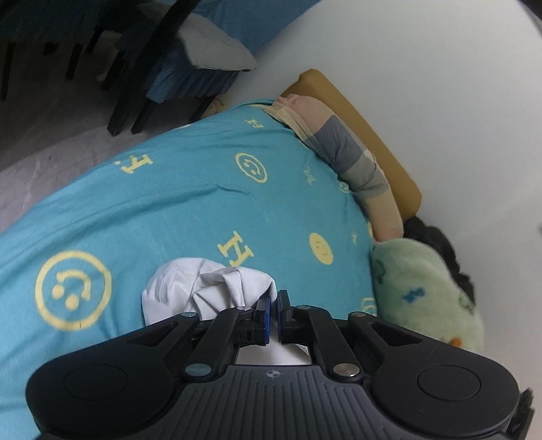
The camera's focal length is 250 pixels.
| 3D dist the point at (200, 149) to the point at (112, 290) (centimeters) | 27.4 |
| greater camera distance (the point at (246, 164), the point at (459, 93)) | point at (459, 93) |
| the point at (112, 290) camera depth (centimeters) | 18.5 |
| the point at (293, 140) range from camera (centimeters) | 68.9 |
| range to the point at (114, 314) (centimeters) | 17.5 |
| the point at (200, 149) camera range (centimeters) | 38.2 |
